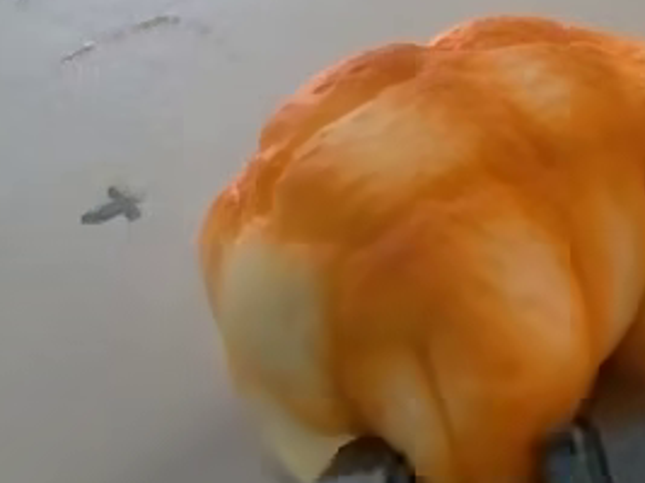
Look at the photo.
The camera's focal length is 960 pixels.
Query: depth from camera for pixel (503, 312)
In mm, please. Answer in JSON.
Result: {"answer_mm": 77}
Query: Guess how far pixel (634, 143) is from the lens. In mm, please. Answer in JSON.
Result: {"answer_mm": 90}
Query: Looking at this photo, what's the depth of pixel (378, 370)? In mm, please. Answer in JSON.
Result: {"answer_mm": 81}
Query: how far is pixel (378, 370) from pixel (503, 312) in real life
In mm, please. Answer in JSON.
Result: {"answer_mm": 12}
Query: How far into the scene is pixel (588, 80), counting from the camera? In mm, please. Answer in JSON.
Result: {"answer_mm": 94}
